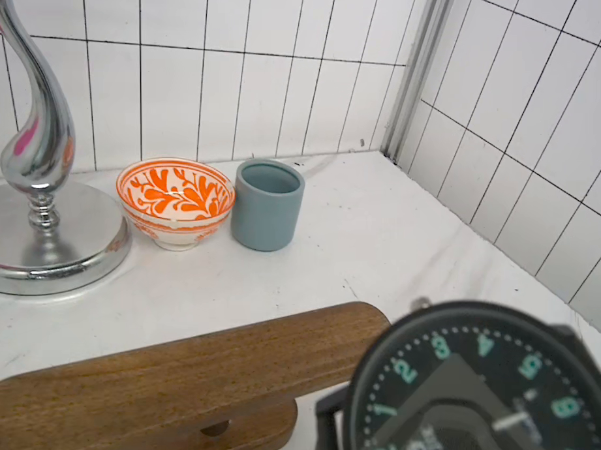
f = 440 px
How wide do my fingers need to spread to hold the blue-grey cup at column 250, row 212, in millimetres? It measures about 67 millimetres.
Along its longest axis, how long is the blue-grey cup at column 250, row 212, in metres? 0.101 metres.
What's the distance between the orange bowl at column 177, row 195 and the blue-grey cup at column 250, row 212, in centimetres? Around 9.2 centimetres.
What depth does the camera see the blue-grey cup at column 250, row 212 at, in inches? It's roughly 18.1 inches from the lens.
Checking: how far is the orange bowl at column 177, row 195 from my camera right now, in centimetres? I'd say 48.6 centimetres.
